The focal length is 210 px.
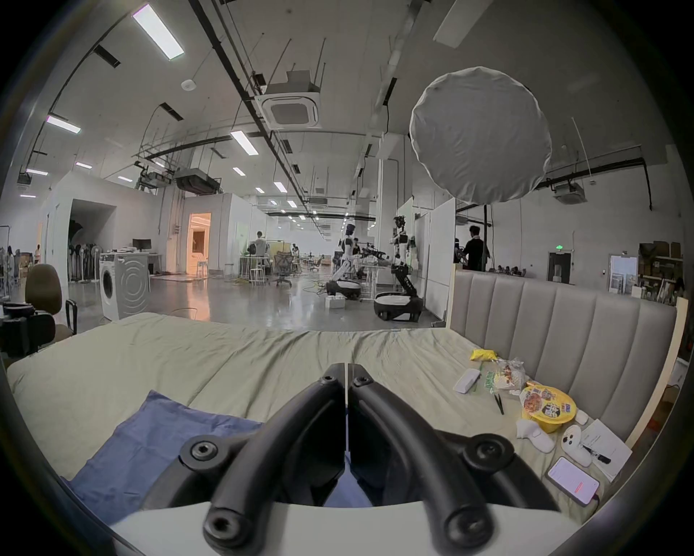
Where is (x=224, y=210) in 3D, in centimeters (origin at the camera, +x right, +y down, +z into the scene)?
(-432.3, -236.7, 614.9)

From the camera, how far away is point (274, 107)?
2413 millimetres

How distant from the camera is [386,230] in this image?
5.91 metres

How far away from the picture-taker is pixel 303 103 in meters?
2.39

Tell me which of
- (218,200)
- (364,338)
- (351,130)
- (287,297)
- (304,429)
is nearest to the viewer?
(304,429)

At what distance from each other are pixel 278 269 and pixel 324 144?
4.54m

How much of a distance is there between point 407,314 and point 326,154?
20.823 feet

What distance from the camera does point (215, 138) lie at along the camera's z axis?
11.874 ft

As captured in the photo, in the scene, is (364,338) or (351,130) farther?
(351,130)

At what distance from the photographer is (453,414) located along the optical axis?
0.42 metres

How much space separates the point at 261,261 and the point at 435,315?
4.96m

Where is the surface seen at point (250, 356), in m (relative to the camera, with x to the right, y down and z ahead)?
(-0.364, 0.293, 0.685)

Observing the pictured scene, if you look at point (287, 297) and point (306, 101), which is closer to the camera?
point (306, 101)

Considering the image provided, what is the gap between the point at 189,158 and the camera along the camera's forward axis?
4958 millimetres

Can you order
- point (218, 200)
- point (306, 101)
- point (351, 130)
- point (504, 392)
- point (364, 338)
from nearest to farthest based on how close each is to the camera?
point (504, 392) → point (364, 338) → point (306, 101) → point (351, 130) → point (218, 200)

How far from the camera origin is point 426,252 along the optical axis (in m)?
3.56

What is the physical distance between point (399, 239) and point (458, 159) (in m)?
1.82

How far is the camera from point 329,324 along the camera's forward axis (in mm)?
2721

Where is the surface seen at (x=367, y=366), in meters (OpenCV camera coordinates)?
(0.071, 0.318, 0.692)

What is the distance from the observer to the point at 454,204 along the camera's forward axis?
242.3 cm

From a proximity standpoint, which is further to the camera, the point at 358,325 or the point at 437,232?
the point at 437,232

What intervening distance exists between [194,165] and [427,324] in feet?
27.20

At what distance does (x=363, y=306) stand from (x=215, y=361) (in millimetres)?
3219
